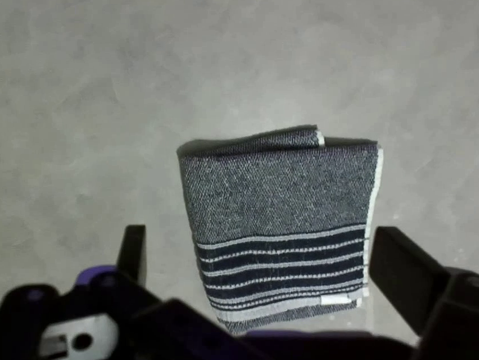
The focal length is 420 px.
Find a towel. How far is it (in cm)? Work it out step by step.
Pixel: (280, 190)
Edges: (193, 240), (371, 215)
Apparent span = √((371 − 193)² + (240 − 215)²) = 180 px
Physical span ≈ 23.3 cm
Depth = focal length × physical span / apparent span = 420 × 23.3 / 180 = 54.4 cm
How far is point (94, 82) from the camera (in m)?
0.504
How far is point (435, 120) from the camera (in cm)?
51.4
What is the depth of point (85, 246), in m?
0.581
